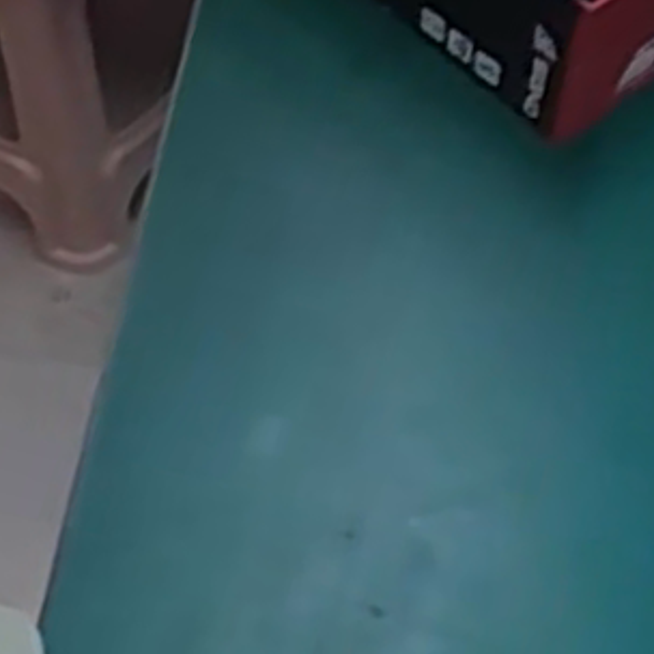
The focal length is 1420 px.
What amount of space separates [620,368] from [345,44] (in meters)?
0.215

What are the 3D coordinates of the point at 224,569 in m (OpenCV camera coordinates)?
(-0.039, 0.091, 0.541)

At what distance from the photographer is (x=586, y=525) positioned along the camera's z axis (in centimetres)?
55.7

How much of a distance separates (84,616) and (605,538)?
198 mm

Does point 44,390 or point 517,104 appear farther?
point 44,390

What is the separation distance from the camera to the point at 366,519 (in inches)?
21.86

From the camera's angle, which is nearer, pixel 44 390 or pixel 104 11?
pixel 44 390

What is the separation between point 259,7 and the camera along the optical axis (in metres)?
0.697

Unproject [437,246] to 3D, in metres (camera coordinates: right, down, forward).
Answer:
(0.049, -0.036, 0.630)

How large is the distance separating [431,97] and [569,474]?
202 mm

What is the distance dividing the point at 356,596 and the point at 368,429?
7.0 cm

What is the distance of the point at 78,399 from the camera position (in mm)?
1513

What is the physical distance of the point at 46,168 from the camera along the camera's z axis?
148.2 centimetres

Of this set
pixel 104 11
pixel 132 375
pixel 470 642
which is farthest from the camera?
pixel 104 11

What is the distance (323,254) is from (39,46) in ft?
2.782

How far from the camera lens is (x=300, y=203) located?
636 mm

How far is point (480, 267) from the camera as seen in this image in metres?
0.623

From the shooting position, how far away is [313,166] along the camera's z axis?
64.9cm

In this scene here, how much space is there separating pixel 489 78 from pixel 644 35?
7.3 centimetres

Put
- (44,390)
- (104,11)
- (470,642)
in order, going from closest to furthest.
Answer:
(470,642)
(44,390)
(104,11)

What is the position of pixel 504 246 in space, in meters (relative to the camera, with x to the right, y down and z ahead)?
(0.078, -0.036, 0.630)

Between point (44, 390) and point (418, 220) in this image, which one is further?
point (44, 390)

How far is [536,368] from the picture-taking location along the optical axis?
597mm
